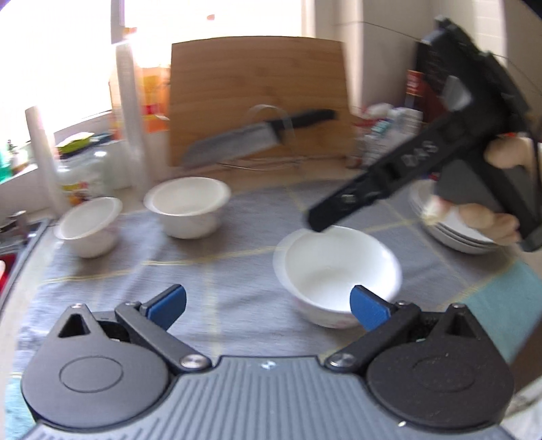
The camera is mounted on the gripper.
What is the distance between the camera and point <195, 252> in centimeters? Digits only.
31.2

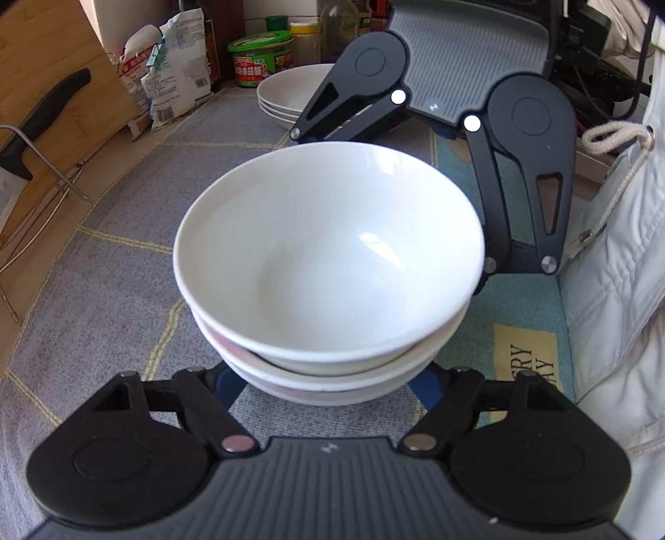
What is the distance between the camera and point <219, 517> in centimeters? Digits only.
3.7

